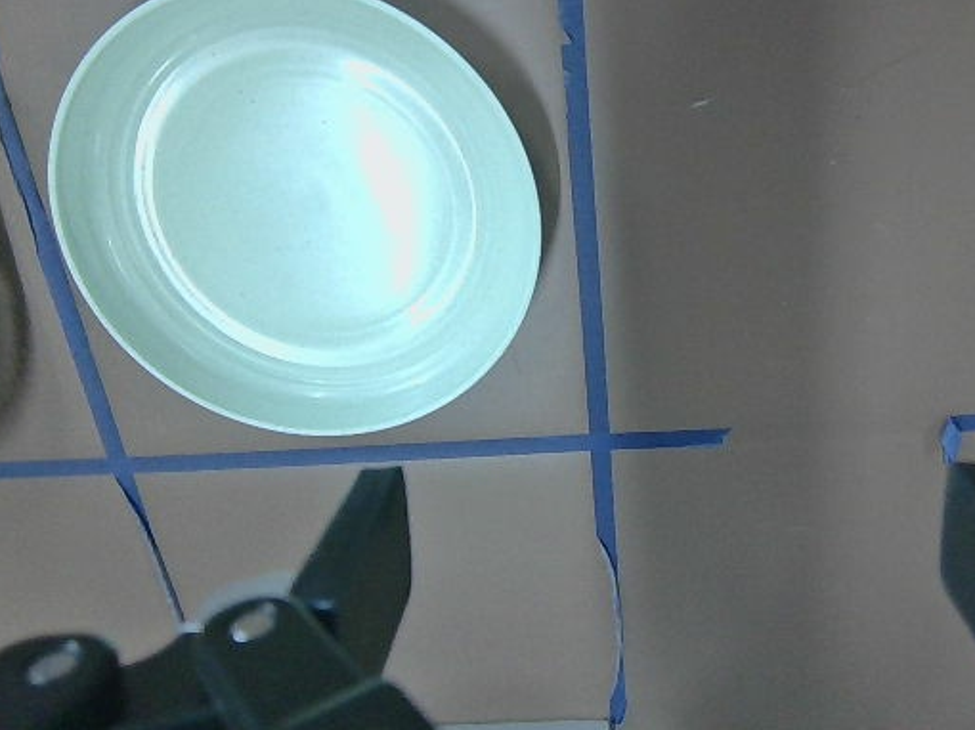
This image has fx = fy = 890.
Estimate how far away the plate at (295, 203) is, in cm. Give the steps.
Actual size ≈ 19.6 cm
Edges: (83, 63), (506, 345)
Size in the image = √((506 − 83)² + (345 − 63)²) = 508 px
Depth = focal length × actual size / size in the image = 890 × 19.6 / 508 = 34.3 cm
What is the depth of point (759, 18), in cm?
35.2
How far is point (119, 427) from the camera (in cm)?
43.1
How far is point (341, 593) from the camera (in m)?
0.11
